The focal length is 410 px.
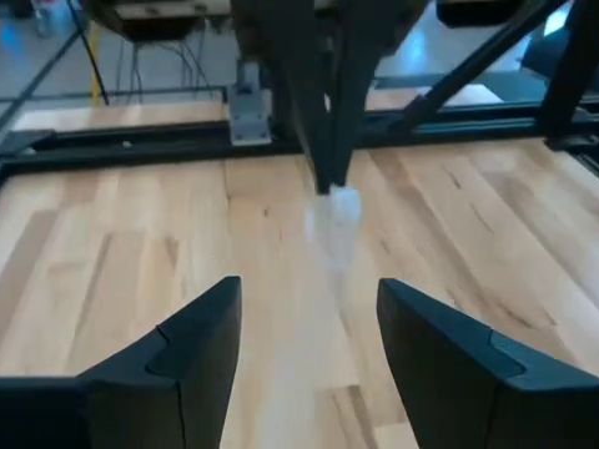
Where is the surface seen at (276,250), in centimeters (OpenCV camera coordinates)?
(-2.4, 2.5, 39.9)

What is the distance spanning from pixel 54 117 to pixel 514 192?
634mm

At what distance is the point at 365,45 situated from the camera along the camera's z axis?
6.01 inches

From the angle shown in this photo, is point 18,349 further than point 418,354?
Yes

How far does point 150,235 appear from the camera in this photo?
0.409m

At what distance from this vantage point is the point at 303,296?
14.08 inches

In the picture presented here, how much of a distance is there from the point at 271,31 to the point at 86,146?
0.455 meters

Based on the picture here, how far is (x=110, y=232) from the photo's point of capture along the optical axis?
1.346 feet

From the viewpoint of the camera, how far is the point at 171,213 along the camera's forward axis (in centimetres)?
43.6

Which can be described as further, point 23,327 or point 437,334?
point 23,327

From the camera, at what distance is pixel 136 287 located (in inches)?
14.08

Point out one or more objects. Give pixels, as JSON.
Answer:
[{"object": "held bag", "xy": [331, 231]}]

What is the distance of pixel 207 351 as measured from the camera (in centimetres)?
6.9

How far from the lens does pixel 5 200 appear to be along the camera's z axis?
444 millimetres

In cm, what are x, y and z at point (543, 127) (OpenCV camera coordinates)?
(33.3, -13.2, 56.9)

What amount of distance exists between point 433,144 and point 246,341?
0.379 m

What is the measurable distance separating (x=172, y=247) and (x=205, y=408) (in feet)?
1.133

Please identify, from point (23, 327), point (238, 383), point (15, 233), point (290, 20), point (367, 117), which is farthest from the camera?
point (367, 117)
